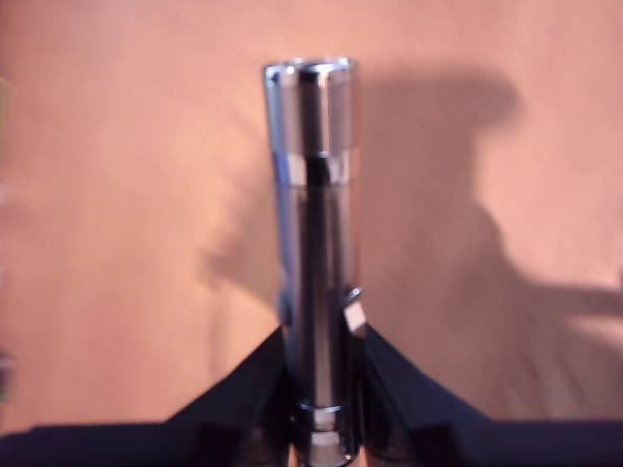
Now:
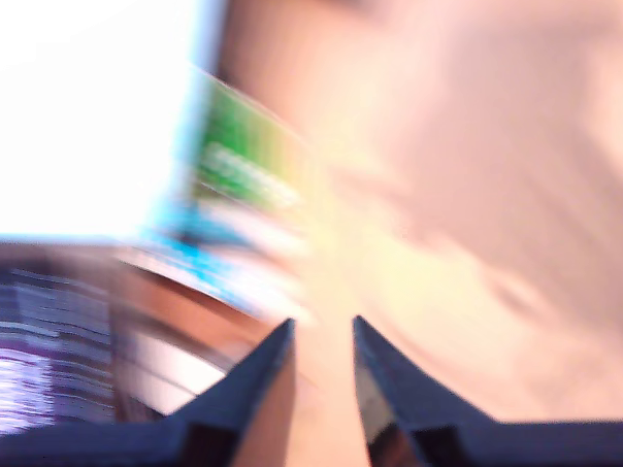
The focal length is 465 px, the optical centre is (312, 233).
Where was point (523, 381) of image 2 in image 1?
[191, 278]
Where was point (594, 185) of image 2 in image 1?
[209, 27]
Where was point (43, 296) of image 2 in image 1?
out of view
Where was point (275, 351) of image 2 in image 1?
on the gripper
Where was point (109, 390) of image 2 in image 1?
out of view
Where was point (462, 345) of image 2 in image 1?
[130, 255]
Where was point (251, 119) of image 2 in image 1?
out of view
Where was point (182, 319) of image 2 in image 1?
out of view
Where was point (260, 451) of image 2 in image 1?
on the gripper
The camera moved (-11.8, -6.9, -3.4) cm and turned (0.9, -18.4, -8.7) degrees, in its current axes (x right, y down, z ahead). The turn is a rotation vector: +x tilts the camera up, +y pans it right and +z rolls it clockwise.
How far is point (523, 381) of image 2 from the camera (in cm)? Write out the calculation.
Match in image 1: (191, 278)
Lens distortion: small
With the camera's turn undone = (191, 278) rotated by (-0.9, 18.4, 8.7) degrees = (337, 277)
Parallax in x = 337 − 523 = -186 px
Pixels from centre = 337 − 312 = 25 px
Depth = (focal length × move right − pixels from centre × move ahead) ÷ parallax = (465 × (-11.8) − 25 × (-3.4)) ÷ (-186) = (-5487 − (-85)) ÷ (-186) = -5402 ÷ (-186) = 29.0 cm
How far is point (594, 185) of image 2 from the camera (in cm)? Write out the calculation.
Match in image 1: (209, 27)
Lens distortion: small
With the camera's turn undone = (209, 27) rotated by (-0.9, 18.4, 8.7) degrees = (391, 36)
Parallax in x = 391 − 594 = -203 px
Pixels from centre = 391 − 312 = 79 px
Depth = (focal length × move right − pixels from centre × move ahead) ÷ parallax = (465 × (-11.8) − 79 × (-3.4)) ÷ (-203) = (-5487 − (-268.6)) ÷ (-203) = -5218.4 ÷ (-203) = 25.7 cm
